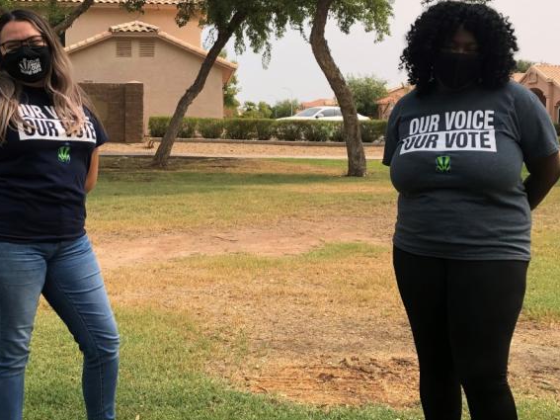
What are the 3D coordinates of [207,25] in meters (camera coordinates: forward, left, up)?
(22.70, 2.03, 5.19)

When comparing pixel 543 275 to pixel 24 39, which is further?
pixel 543 275

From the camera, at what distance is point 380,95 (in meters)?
78.5

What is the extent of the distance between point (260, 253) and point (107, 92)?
75.9ft

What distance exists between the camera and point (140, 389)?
4365 millimetres

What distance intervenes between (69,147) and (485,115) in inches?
59.4

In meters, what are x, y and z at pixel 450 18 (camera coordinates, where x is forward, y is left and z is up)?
(2.88, -0.60, 0.68)

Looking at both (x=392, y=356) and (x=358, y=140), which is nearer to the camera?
(x=392, y=356)

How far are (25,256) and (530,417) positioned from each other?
256 centimetres

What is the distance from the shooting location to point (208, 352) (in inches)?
202

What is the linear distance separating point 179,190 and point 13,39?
41.2 ft

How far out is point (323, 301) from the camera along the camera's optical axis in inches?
261

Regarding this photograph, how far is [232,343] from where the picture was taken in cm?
537

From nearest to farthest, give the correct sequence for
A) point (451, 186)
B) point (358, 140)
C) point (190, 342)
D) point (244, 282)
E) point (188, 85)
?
1. point (451, 186)
2. point (190, 342)
3. point (244, 282)
4. point (358, 140)
5. point (188, 85)

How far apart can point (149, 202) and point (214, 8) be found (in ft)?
29.1

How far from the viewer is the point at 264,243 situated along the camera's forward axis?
962 centimetres

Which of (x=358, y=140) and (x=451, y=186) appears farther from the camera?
(x=358, y=140)

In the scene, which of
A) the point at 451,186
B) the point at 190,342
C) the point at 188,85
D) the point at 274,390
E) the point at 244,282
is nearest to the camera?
the point at 451,186

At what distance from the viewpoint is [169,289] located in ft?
23.0

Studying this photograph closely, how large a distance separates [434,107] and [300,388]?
2.14 metres

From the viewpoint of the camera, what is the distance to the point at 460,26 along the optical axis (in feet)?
9.39

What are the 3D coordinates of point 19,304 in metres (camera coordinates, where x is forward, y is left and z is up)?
(2.97, 0.96, -0.35)

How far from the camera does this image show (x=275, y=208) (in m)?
12.9
